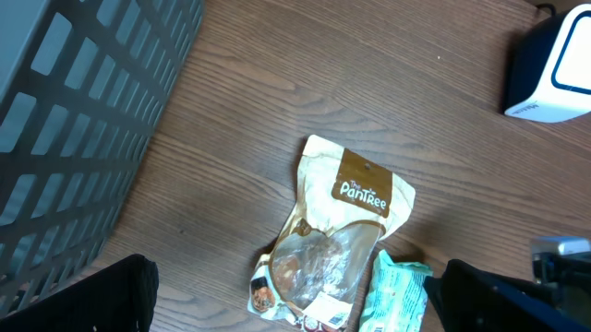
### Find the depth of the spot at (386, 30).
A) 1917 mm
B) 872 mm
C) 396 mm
C

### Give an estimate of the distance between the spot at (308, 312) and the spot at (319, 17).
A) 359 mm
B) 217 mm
A

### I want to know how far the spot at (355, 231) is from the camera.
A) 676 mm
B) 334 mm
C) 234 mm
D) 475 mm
B

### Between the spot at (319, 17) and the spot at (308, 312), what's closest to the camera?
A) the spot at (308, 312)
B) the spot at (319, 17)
A

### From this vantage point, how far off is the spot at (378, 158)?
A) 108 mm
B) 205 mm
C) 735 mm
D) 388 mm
D

